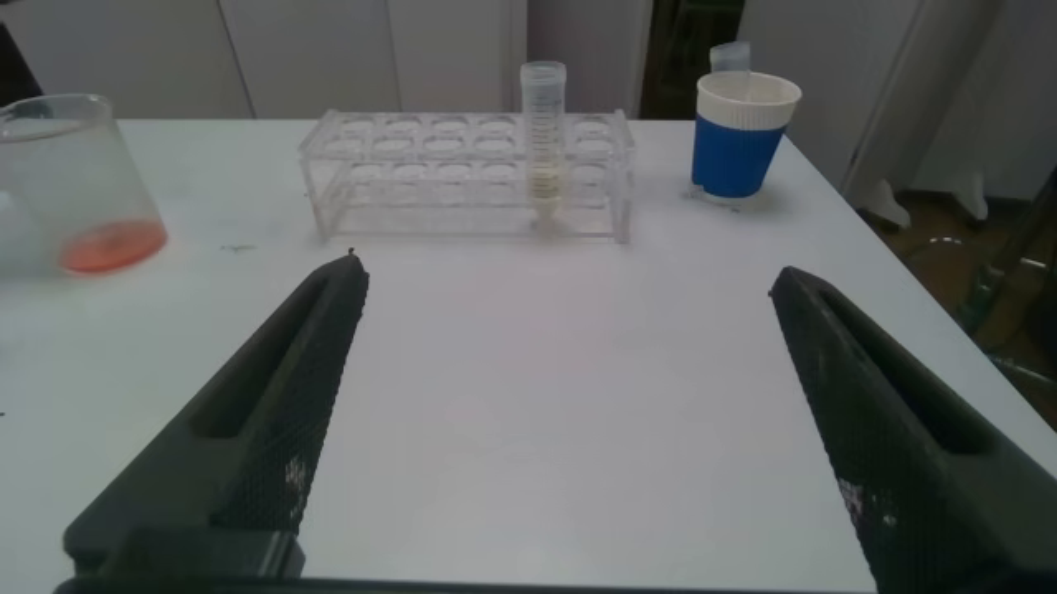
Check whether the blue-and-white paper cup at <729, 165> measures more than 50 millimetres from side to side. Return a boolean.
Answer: True
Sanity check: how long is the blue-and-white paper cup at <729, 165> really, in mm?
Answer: 101
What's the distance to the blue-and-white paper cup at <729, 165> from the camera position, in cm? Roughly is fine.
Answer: 43
